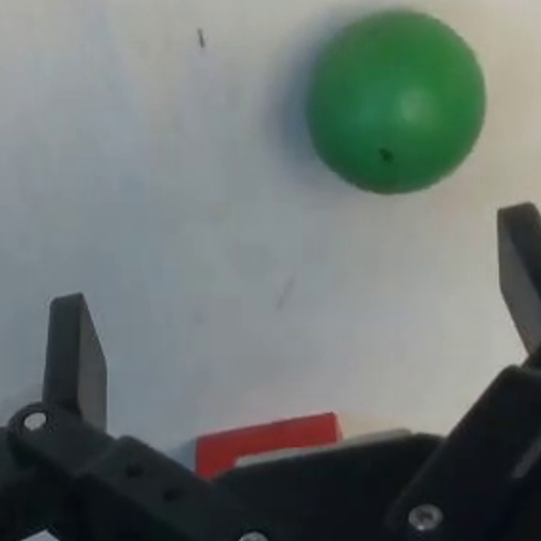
Input: How wide is the ball where the fingers would close on it? Roughly is fine. Tell me briefly.
Output: Close to 4 cm.
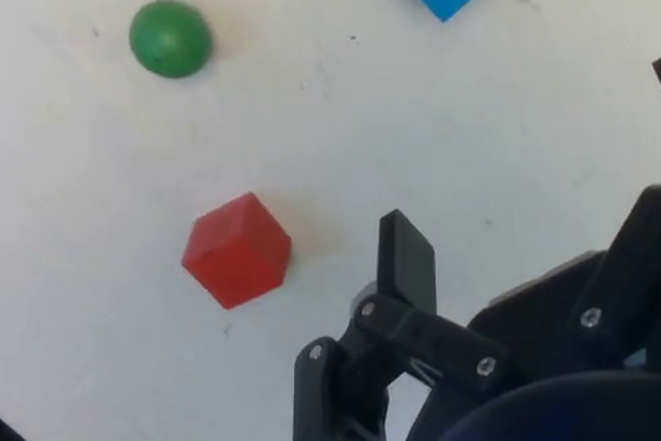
Input: How wide is the red cube where the fingers would close on it? Roughly is fine. Tell me briefly.
Output: Close to 7 cm.
